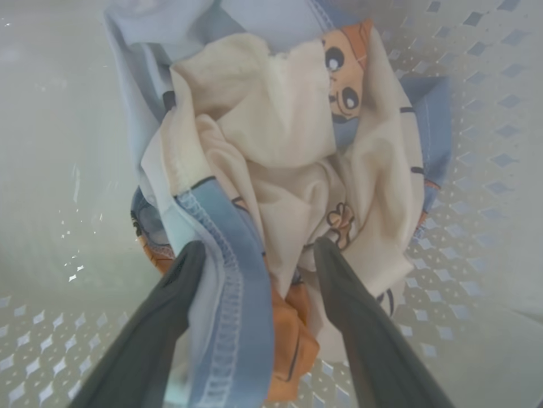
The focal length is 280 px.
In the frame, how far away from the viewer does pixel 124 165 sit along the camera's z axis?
0.164m

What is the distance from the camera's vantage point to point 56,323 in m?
0.151

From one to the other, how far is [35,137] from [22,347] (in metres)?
0.112

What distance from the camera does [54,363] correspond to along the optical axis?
0.431ft

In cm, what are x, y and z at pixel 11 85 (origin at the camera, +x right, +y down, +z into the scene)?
(-14.1, -6.4, 13.8)

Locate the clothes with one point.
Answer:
[272,141]

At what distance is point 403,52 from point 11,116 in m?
0.211

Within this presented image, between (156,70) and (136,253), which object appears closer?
(156,70)

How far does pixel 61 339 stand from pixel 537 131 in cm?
24.5

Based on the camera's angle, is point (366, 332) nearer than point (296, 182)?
Yes

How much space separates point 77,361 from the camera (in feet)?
0.442

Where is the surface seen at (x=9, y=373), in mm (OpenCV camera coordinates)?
(-124, 80, 121)

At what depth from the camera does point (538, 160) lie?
0.108 meters

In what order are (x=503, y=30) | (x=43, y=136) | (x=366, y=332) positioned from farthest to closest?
1. (x=43, y=136)
2. (x=503, y=30)
3. (x=366, y=332)

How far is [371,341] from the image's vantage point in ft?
0.213

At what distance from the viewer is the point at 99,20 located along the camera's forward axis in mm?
140

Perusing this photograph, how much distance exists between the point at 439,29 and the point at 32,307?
0.841 feet

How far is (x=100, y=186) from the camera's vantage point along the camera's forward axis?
0.534ft
